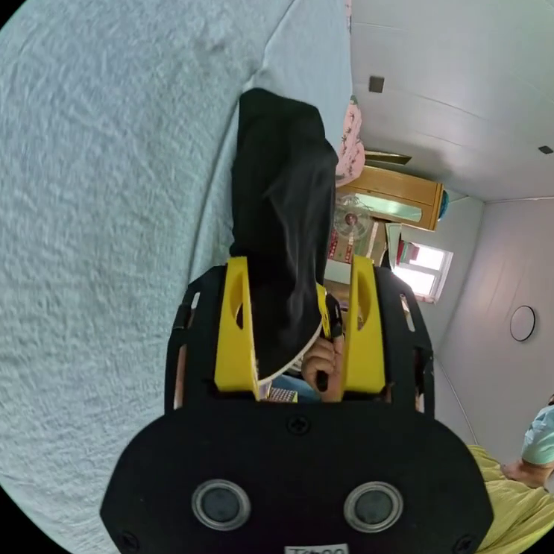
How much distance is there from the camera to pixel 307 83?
0.253 metres

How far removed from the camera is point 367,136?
1821 millimetres

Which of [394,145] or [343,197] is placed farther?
[343,197]

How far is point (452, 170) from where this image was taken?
1774 mm

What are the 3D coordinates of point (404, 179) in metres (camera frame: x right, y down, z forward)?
(1.691, -1.297, 2.291)

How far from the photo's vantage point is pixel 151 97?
0.264 feet

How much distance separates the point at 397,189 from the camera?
7.780 feet

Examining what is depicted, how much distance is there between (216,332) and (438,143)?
2.411 meters

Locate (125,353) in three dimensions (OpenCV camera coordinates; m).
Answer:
(-0.104, 0.053, 0.119)

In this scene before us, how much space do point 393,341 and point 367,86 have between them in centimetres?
174.6

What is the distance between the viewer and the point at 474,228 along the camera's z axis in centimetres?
243.0

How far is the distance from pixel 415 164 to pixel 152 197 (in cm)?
303.8

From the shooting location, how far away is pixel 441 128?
1.137 m

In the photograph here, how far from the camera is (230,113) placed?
0.475 feet

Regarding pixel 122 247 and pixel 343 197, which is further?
pixel 343 197

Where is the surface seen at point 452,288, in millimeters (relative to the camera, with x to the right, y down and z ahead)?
(3028, 249, 2849)

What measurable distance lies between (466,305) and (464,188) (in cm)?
187.8

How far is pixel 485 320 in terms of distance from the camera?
197.0cm

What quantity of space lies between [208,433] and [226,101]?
0.207 metres

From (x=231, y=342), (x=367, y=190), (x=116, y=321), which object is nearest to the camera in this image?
(x=231, y=342)

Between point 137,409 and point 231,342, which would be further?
point 137,409

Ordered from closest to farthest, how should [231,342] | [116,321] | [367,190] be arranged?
[231,342] < [116,321] < [367,190]

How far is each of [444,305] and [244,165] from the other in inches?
162.72
